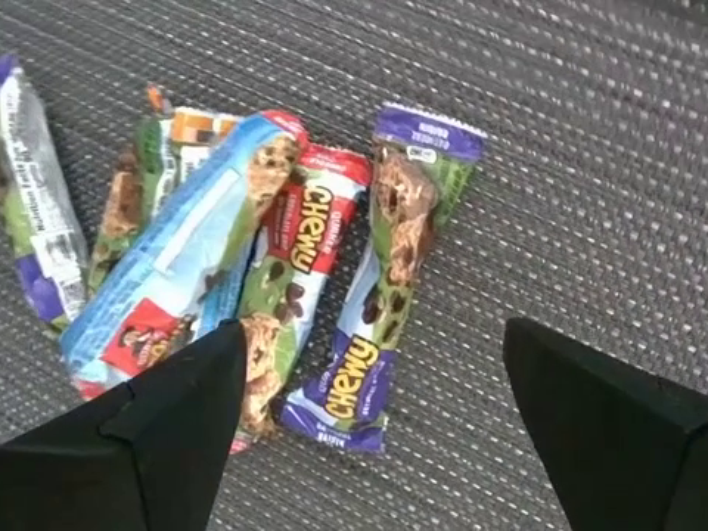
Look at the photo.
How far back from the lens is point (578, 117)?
It's about 18.1cm away.

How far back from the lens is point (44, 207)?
It's about 20.2cm away.

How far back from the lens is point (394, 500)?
It's about 19.8cm away.

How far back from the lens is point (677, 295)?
It's about 17.8cm away.

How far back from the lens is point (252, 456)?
It's about 20.9cm away.

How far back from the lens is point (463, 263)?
It's about 19.1cm away.

